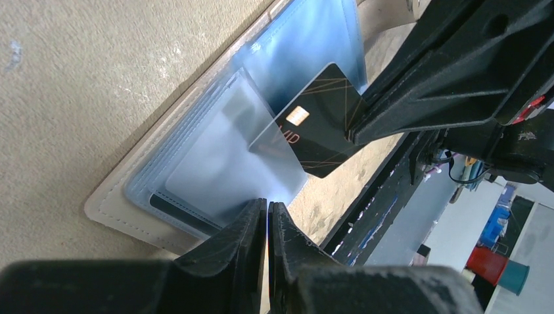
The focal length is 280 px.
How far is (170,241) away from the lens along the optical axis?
0.121 metres

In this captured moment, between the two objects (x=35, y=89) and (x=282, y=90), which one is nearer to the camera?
(x=35, y=89)

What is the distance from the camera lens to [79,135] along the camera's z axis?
0.088 metres

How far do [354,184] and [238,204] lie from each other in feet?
0.547

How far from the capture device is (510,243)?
255.6 cm

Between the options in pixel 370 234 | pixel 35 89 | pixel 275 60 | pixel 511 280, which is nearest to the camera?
pixel 35 89

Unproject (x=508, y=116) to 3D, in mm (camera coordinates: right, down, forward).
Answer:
(126, -22, 149)

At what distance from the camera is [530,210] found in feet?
8.631

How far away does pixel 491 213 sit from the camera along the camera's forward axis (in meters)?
2.674

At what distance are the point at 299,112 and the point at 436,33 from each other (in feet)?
0.242

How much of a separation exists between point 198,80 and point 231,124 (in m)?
0.021

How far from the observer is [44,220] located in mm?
90

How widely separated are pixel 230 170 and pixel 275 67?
51 mm

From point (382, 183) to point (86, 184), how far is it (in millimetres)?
298

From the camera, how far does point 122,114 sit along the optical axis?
0.095 meters

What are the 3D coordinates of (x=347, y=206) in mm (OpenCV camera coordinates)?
(71, 50, 284)

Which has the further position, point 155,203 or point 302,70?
point 302,70

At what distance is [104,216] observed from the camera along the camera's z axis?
103 millimetres

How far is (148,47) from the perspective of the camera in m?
0.093

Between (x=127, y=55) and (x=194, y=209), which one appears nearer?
(x=127, y=55)

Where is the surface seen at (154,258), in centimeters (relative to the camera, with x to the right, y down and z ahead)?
(-5.5, 4.5, 12.6)

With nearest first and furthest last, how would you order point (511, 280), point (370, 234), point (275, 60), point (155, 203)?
point (155, 203) < point (275, 60) < point (370, 234) < point (511, 280)
